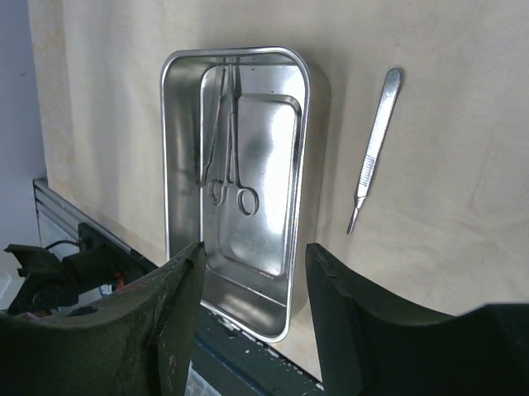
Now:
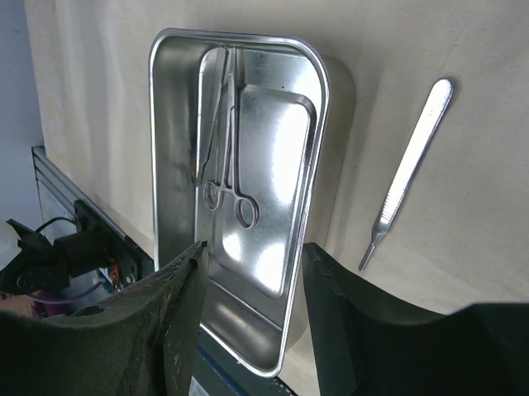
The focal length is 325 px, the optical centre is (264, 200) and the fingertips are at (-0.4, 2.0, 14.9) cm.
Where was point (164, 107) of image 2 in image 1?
[173, 117]
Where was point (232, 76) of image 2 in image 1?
[230, 87]
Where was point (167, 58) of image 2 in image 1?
[175, 76]
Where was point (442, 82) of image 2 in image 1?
[393, 72]
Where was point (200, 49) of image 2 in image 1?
[202, 68]
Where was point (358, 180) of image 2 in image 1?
[339, 157]
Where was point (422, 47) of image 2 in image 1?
[375, 48]
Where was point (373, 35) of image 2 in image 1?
[339, 42]
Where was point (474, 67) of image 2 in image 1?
[413, 58]
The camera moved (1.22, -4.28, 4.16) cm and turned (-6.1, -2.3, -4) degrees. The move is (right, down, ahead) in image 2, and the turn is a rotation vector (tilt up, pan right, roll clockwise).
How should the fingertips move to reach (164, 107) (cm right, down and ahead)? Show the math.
Same point in image 1: (173, 117)
Lens distortion: small
With the camera's turn undone = (173, 117) rotated by (6.1, 2.3, 4) degrees = (191, 74)
Shift in y = 74 - 107 = -33 px
Pixels from centre = 74 - 200 = -126 px
Depth = (focal length * move down - pixels from centre * move ahead) / shift = (325 * (-4.28) - (-126) * 4.16) / (-33) = (-1391 - (-524.16)) / (-33) = -866.84 / (-33) = 26.3 cm
Right of the camera = (x - centre x) * depth / focal length = (164 - 264) * 26.3 / 325 = -8.1 cm
Down from the camera = (y - centre y) * depth / focal length = (107 - 200) * 26.3 / 325 = -7.5 cm
From the fingertips = (right, down, depth) - fingertips = (-8.1, -7.5, 26.3) - (-0.4, 2.0, 14.9) = (-7.7, -9.5, 11.4) cm
Between the fingers? no
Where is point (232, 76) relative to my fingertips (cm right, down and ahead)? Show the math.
Same point in image 1: (230, 87)
Lens distortion: small
With the camera's turn undone = (230, 87) rotated by (6.1, 2.3, 4) degrees = (251, 45)
Shift in y = 45 - 76 = -31 px
Pixels from centre = 45 - 200 = -155 px
Depth = (focal length * move down - pixels from centre * move ahead) / shift = (325 * (-4.28) - (-155) * 4.16) / (-31) = (-1391 - (-644.8)) / (-31) = -746.2 / (-31) = 24.1 cm
Right of the camera ≈ -2.3 cm
Down from the camera ≈ -9.3 cm
From the fingertips = (right, down, depth) - fingertips = (-2.3, -9.3, 24.1) - (-0.4, 2.0, 14.9) = (-1.9, -11.3, 9.2) cm
Between the fingers? no
